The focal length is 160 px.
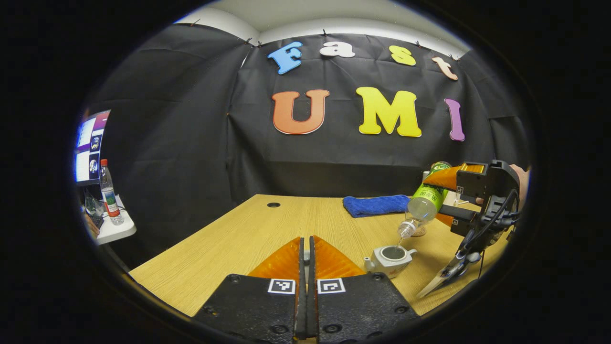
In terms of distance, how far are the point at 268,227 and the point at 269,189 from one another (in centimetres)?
40.8

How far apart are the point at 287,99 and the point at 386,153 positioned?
0.606m

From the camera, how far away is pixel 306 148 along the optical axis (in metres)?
0.728

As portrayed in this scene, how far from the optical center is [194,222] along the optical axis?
575 mm

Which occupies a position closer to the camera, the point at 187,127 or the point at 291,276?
the point at 291,276

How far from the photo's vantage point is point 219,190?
730 millimetres

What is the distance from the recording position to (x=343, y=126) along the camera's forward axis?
0.687 m

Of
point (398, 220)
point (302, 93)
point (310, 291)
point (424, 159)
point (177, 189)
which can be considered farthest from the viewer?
point (302, 93)

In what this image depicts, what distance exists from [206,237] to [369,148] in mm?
739

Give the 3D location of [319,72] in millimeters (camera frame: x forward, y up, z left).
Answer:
(685, 670, -77)

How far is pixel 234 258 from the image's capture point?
0.244 metres

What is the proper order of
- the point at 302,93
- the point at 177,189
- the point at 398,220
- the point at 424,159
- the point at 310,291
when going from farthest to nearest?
1. the point at 302,93
2. the point at 424,159
3. the point at 177,189
4. the point at 398,220
5. the point at 310,291

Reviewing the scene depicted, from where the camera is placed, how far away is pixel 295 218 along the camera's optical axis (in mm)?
487

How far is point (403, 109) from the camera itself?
0.599 metres

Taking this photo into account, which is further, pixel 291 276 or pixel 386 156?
pixel 386 156

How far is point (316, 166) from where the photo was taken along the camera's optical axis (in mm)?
721

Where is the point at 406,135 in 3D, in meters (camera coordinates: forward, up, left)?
(0.615, 0.228, -0.501)

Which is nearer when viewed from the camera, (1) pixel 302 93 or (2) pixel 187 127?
(2) pixel 187 127

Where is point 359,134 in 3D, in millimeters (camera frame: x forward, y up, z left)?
(673, 224, -258)

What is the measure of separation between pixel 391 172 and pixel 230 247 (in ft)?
2.371

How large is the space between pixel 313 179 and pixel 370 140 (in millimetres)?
351

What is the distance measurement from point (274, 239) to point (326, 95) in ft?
2.519

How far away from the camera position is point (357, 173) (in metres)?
0.689
